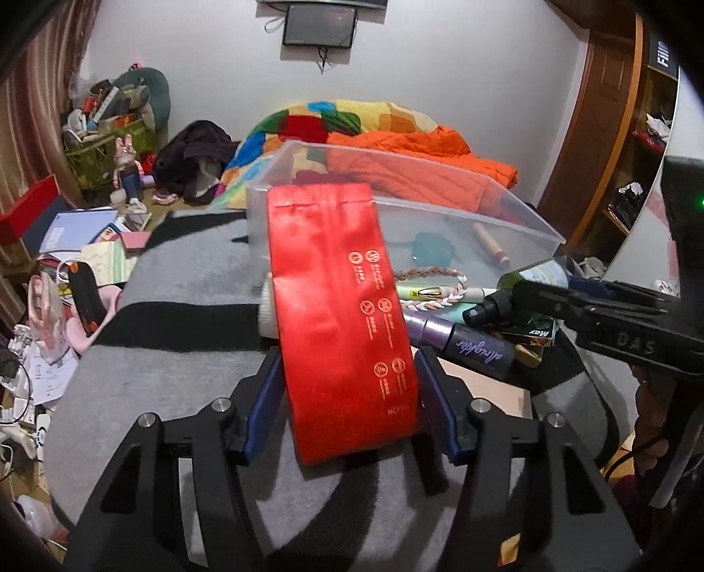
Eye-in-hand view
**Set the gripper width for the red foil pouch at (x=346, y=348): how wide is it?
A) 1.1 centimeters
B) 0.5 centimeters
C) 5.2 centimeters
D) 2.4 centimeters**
C

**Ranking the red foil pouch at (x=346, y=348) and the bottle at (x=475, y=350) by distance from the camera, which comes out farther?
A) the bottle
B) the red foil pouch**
A

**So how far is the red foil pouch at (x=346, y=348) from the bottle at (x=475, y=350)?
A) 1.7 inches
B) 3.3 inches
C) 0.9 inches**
B

